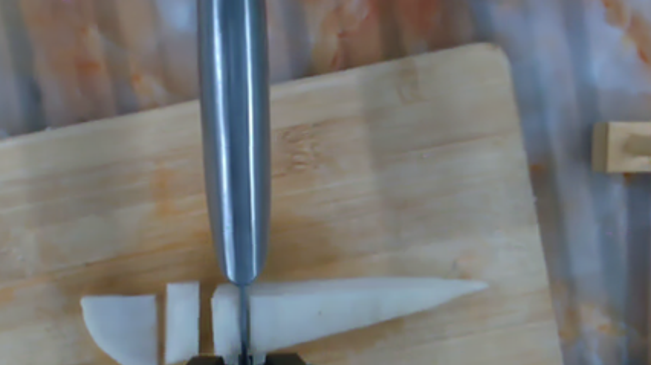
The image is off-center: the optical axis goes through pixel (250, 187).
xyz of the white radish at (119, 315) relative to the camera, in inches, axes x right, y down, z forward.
[-2.2, 2.1, 11.4]

